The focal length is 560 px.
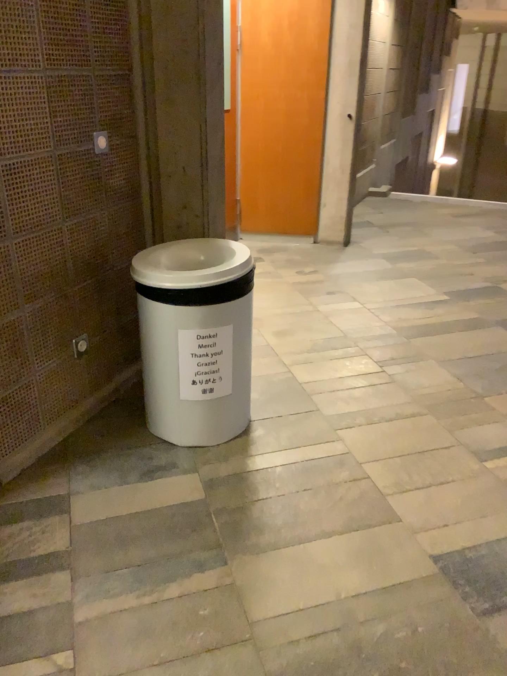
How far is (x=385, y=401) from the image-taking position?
8.30 ft

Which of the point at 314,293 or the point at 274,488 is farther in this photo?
the point at 314,293

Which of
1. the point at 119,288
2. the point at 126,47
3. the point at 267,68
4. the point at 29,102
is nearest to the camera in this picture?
the point at 29,102

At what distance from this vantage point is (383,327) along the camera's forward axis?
3250 millimetres

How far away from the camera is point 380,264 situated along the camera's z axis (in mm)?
4301

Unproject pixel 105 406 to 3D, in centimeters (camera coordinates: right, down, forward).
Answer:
(-64, 33, 245)

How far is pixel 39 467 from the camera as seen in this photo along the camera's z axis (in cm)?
208

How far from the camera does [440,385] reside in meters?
2.65

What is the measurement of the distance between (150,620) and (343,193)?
371 centimetres

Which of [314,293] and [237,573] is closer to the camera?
[237,573]

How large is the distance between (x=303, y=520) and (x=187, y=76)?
66.3 inches

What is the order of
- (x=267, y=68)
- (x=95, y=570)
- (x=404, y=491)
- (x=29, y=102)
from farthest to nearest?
(x=267, y=68) > (x=404, y=491) > (x=29, y=102) > (x=95, y=570)

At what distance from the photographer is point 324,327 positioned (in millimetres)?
3254

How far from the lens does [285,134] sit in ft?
14.8

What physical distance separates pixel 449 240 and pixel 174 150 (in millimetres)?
3382

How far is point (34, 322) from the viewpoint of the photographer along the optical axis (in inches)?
79.1

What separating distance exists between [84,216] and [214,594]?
55.6 inches

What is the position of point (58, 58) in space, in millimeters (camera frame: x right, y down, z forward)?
(-652, -914, 1886)

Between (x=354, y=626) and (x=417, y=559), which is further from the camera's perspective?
(x=417, y=559)

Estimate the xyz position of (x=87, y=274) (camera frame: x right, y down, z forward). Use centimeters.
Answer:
(-66, -22, 223)

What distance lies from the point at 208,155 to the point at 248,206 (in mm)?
2457

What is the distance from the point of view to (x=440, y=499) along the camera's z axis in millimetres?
1953

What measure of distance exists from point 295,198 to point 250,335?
6.53 ft
